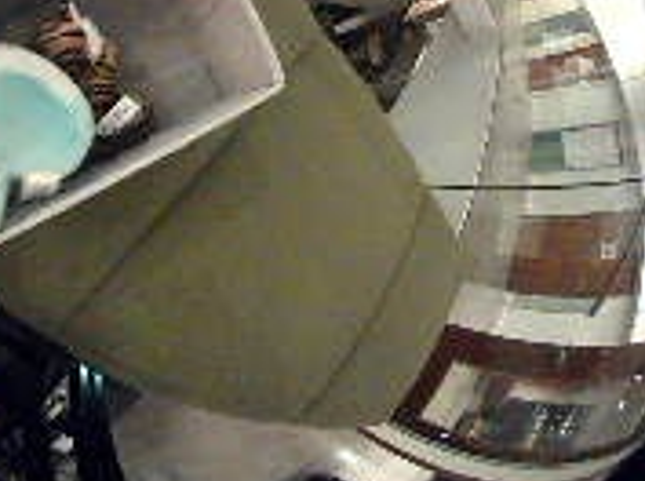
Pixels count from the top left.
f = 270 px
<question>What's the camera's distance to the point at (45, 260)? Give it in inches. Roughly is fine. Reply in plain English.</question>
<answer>From where the picture was taken, the point at (45, 260) is about 10in away.</answer>
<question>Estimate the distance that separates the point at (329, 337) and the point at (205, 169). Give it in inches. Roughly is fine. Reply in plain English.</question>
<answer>The straight-line distance between the point at (329, 337) and the point at (205, 169) is 18in.</answer>
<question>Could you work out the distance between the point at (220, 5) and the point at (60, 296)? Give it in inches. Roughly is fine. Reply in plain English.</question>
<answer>The estimated distance from the point at (60, 296) to the point at (220, 5) is 17in.</answer>
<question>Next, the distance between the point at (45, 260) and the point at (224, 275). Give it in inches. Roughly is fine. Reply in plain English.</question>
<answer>The segment joining the point at (45, 260) and the point at (224, 275) has a length of 10in.</answer>
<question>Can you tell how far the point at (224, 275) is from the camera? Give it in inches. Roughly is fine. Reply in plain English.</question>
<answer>From where the picture was taken, the point at (224, 275) is about 17in away.</answer>
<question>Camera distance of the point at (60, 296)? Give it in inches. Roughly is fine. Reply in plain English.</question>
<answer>As far as I can tell, the point at (60, 296) is 11in from the camera.</answer>
